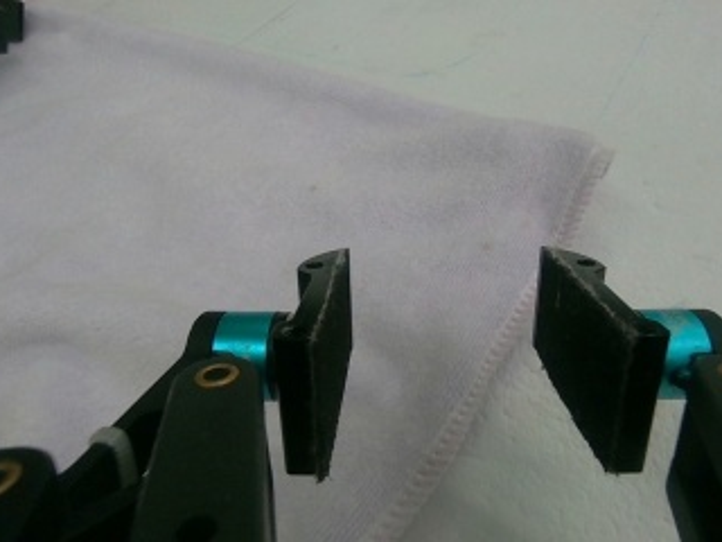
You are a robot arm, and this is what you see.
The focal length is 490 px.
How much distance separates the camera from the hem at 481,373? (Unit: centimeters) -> That's 14.0 centimeters.
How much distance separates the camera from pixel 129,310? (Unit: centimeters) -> That's 17.9 centimeters.
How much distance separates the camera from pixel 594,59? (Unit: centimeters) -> That's 22.4 centimeters.
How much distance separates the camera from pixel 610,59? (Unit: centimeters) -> That's 22.1 centimeters.
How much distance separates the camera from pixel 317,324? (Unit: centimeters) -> That's 7.6 centimeters.
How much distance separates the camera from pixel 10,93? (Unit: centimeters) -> That's 30.1 centimeters.
